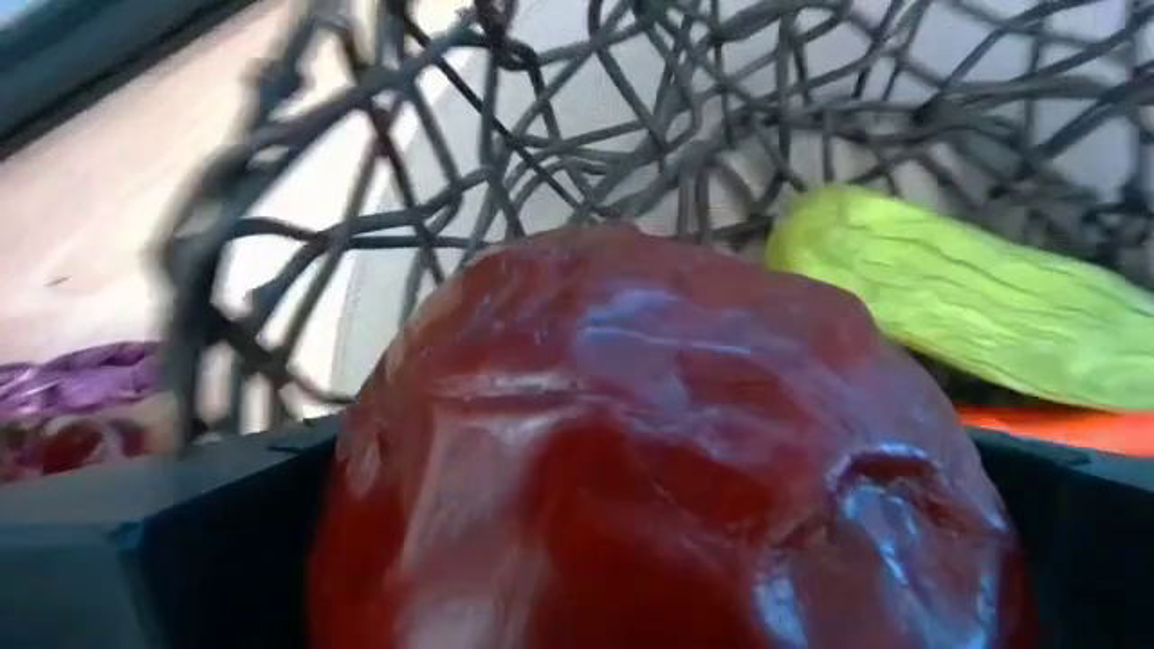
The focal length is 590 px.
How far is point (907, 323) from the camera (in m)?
0.15
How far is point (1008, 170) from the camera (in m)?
0.19
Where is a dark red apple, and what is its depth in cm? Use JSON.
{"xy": [668, 449], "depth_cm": 5.5}
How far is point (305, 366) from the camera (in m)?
0.20
